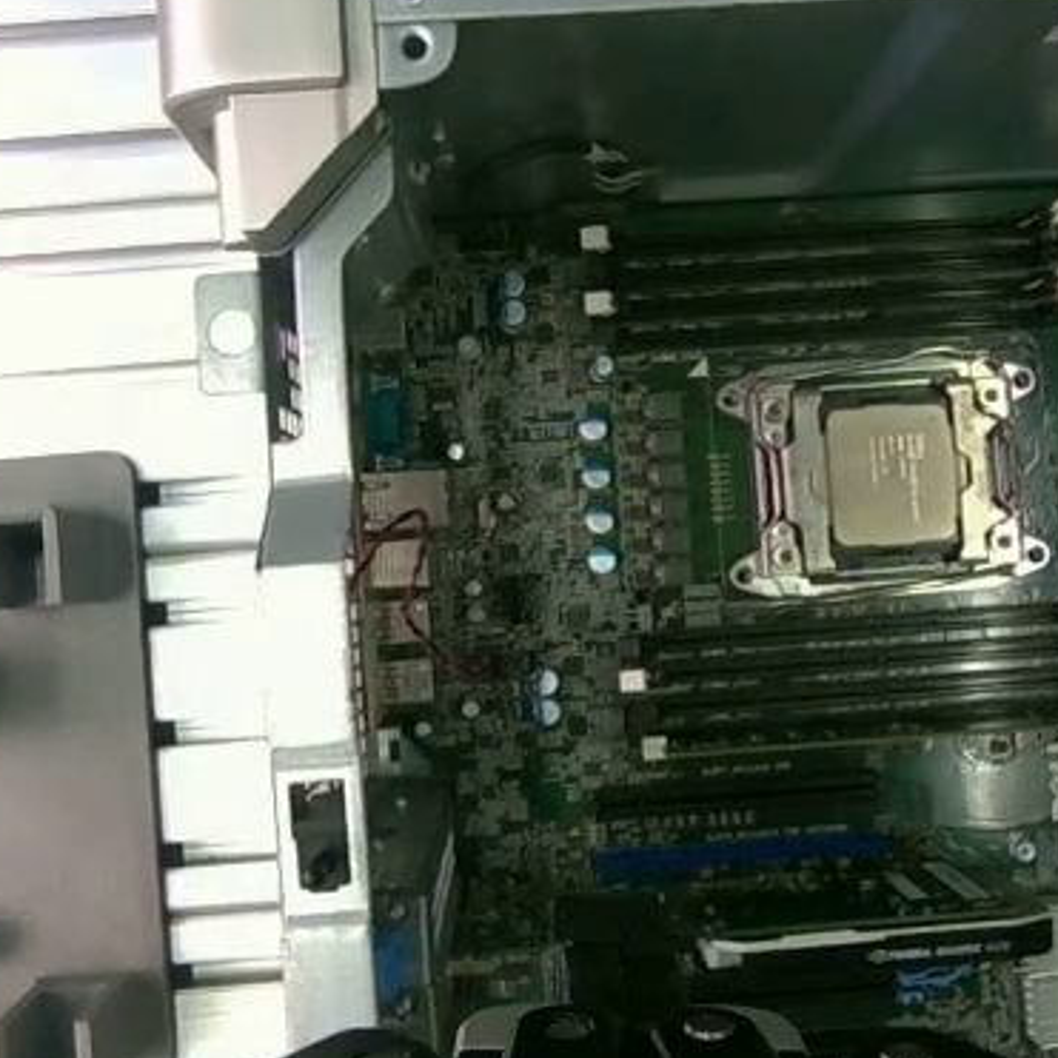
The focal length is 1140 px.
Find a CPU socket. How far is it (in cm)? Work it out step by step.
Location: (882, 460)
Edges: (757, 486), (1019, 464)
Apparent size = √((1019 - 757)² + (486 - 464)²) = 263 px
Actual size ≈ 8.4 cm
Distance = focal length · actual size / apparent size = 1140 · 8.4 / 263 = 36.4 cm
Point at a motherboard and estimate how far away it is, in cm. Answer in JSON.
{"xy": [839, 563], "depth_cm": 35.4}
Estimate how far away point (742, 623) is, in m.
0.357
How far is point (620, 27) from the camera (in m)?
0.220
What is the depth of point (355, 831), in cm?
20.5
